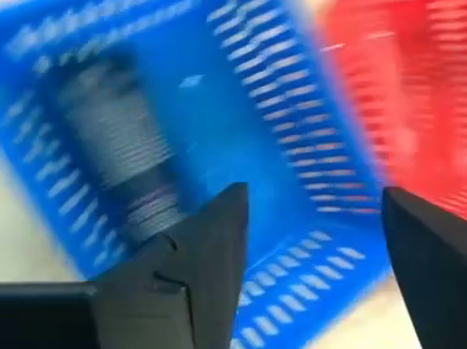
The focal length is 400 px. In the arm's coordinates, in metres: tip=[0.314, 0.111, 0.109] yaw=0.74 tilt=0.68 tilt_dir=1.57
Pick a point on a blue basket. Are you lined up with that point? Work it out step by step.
Blue basket: pixel (190, 8)
Where the gripper would land if lowered straight down: (204, 194)
Offset right in the image ≈ -0.013 m
Offset up in the image ≈ 0.088 m
Image right, in the arm's axes = (cos(yaw), sin(yaw)) = (cos(0.74), sin(0.74)) = (0.738, 0.674)
Image up, in the arm's axes = (-sin(yaw), cos(yaw)) = (-0.674, 0.738)
Move = offset right * image right + offset up * image up = -0.013 * (0.738, 0.674) + 0.088 * (-0.674, 0.738) = (-0.069, 0.056) m
Target = tip + move = (0.314, 0.111) + (-0.069, 0.056) = (0.245, 0.167) m
Distance to move = sqrt((-0.069)^2 + 0.056^2) = 0.089 m
Lined up (within 0.02 m)? 0.089 >= 0.02, so no
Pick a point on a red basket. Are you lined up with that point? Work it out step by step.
Red basket: pixel (440, 53)
Where the gripper would land if lowered straight down: (204, 194)
Offset right in the image ≈ 0.154 m
Offset up in the image ≈ 0.090 m
Image right, in the arm's axes = (cos(yaw), sin(yaw)) = (cos(0.74), sin(0.74)) = (0.738, 0.674)
Image up, in the arm's axes = (-sin(yaw), cos(yaw)) = (-0.674, 0.738)
Move = offset right * image right + offset up * image up = 0.154 * (0.738, 0.674) + 0.090 * (-0.674, 0.738) = (0.053, 0.170) m
Target = tip + move = (0.314, 0.111) + (0.053, 0.170) = (0.367, 0.281) m
Distance to move = sqrt(0.053^2 + 0.170^2) = 0.178 m
Lined up (within 0.02 m)? 0.178 >= 0.02, so no
